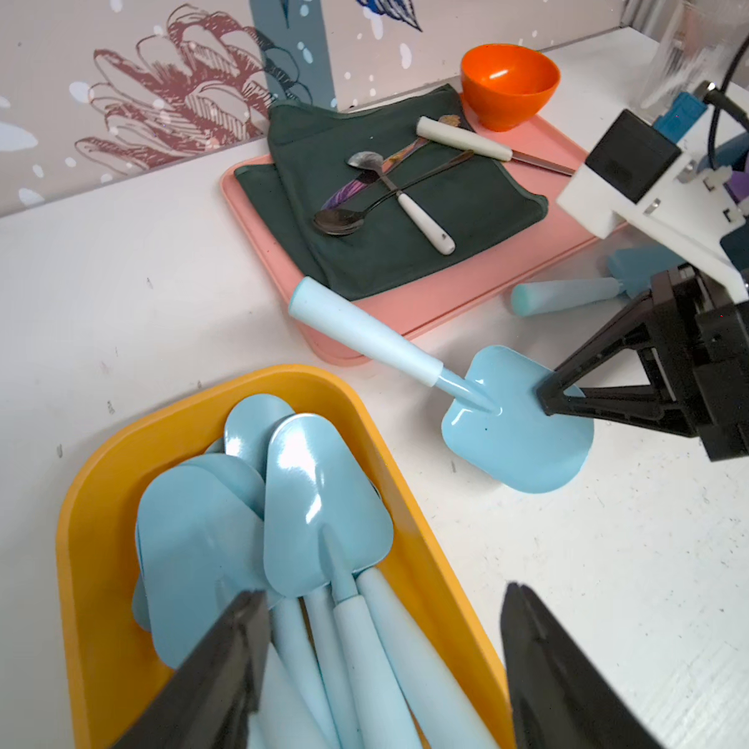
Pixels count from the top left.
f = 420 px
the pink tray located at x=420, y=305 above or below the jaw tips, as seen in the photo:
above
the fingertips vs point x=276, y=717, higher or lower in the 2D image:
higher
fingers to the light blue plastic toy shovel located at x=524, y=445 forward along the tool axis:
14.9 centimeters
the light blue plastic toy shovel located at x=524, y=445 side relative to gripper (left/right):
right
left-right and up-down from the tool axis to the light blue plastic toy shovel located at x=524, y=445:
right: 8.6 centimeters and down: 7.1 centimeters
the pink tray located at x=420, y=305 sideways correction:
right: 3.0 centimeters
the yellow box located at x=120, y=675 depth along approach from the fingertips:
5.2 centimeters
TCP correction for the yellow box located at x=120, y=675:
left: 12.4 centimeters and down: 12.3 centimeters
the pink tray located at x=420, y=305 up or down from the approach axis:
down
